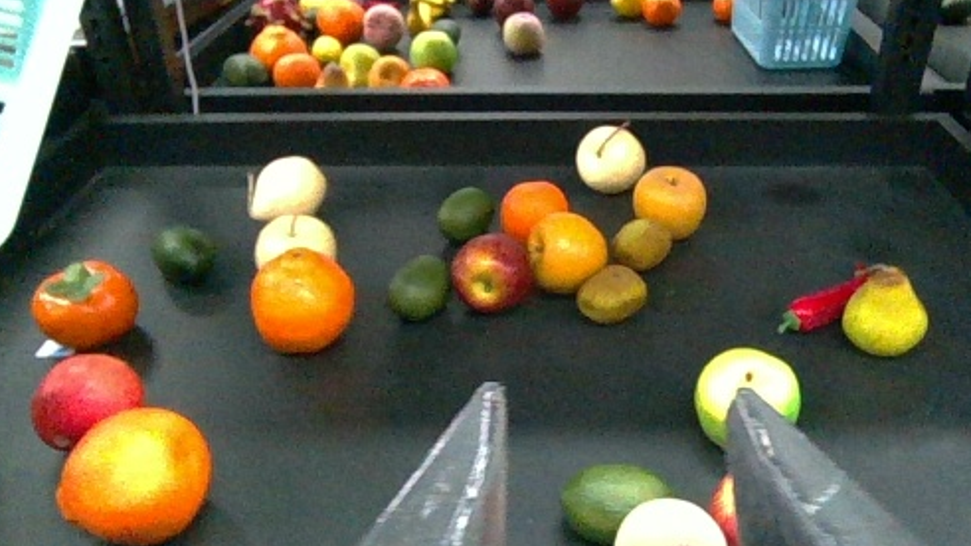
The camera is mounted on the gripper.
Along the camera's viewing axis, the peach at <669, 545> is 50 cm out.
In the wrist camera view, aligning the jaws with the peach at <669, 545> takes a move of 7 cm to the right and 35 cm down.
